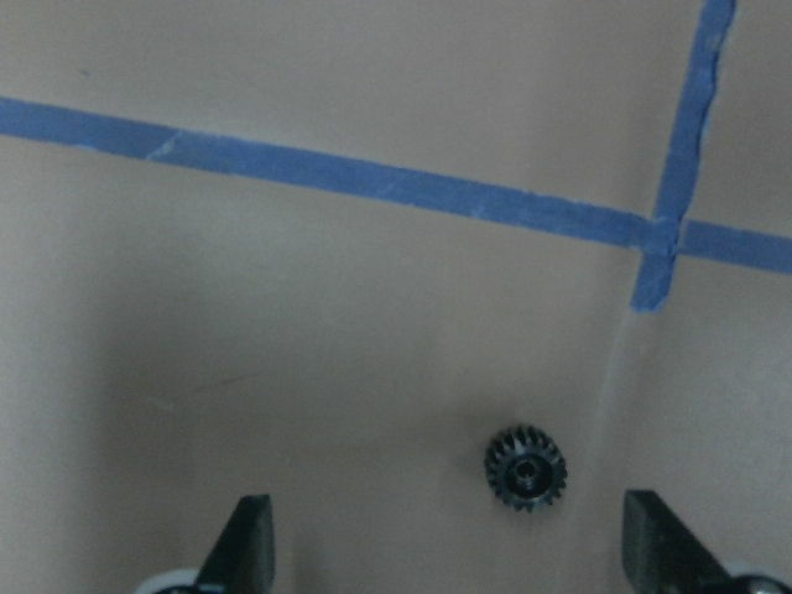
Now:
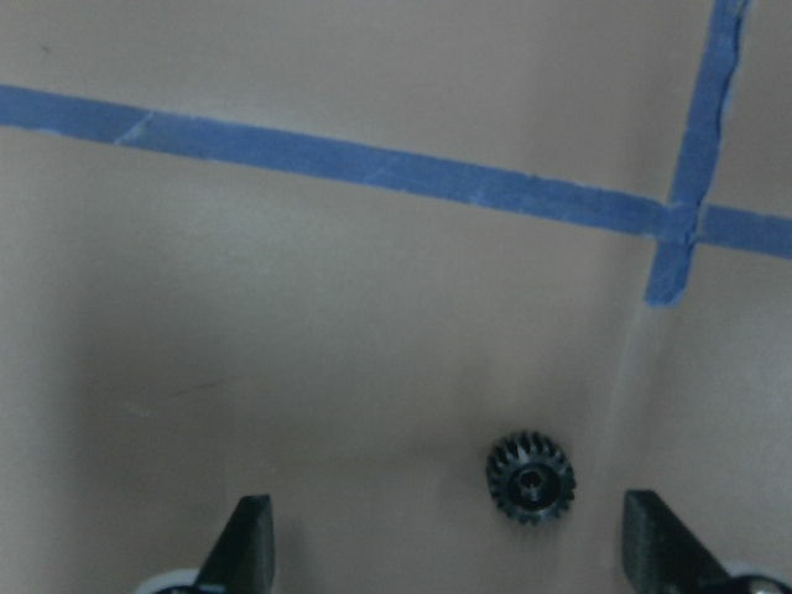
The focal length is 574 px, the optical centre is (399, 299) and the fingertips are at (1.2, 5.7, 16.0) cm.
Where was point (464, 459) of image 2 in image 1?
[464, 450]
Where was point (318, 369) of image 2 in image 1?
[330, 367]
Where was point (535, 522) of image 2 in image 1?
[529, 509]
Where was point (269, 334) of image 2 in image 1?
[285, 335]
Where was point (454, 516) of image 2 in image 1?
[455, 503]
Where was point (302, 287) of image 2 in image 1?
[316, 292]
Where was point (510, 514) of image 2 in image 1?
[506, 501]
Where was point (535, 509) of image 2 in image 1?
[529, 496]
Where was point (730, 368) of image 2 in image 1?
[710, 369]
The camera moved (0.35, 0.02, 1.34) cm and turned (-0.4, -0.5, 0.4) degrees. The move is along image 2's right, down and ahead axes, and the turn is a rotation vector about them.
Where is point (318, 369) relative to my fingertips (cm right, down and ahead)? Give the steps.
Match in image 1: (330, 367)
Lens distortion: small
With the camera's turn undone = (330, 367) rotated by (0.4, 0.5, -0.4) degrees = (336, 363)
Parallax in x = 336 - 318 = 18 px
Pixels from centre = 336 - 399 = -63 px
Depth = (focal length * move right - pixels from centre * move ahead) / parallax = (574 * 0.35 - (-63) * 1.34) / 18 = (200.9 - (-84.42)) / 18 = 285.32 / 18 = 15.9 cm
Right of the camera = (x - centre x) * depth / focal length = (318 - 399) * 15.9 / 574 = -2.2 cm
Down from the camera = (y - centre y) * depth / focal length = (369 - 299) * 15.9 / 574 = 1.9 cm
Offset = (right, down, depth) - fingertips = (-2.2, 1.9, 15.9) - (1.2, 5.7, 16.0) = (-3.4, -3.8, -0.1) cm
Is that point where the fingertips would close? no
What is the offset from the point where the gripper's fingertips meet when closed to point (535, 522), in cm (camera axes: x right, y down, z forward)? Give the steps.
Match in image 1: (529, 509)
Lens distortion: small
With the camera's turn undone = (529, 509) rotated by (0.4, 0.5, -0.4) degrees = (535, 504)
Parallax in y = 504 - 522 = -18 px
Pixels from centre = 504 - 299 = 205 px
Depth = (focal length * move down - pixels from centre * move ahead) / parallax = (574 * 0.02 - 205 * 1.34) / (-18) = (11.48 - 274.7) / (-18) = -263.22 / (-18) = 14.6 cm
Right of the camera = (x - centre x) * depth / focal length = (535 - 399) * 14.6 / 574 = 3.5 cm
Down from the camera = (y - centre y) * depth / focal length = (522 - 299) * 14.6 / 574 = 5.7 cm
Offset = (right, down, depth) - fingertips = (3.5, 5.7, 14.6) - (1.2, 5.7, 16.0) = (2.3, 0.0, -1.4) cm
Is that point where the fingertips would close? maybe
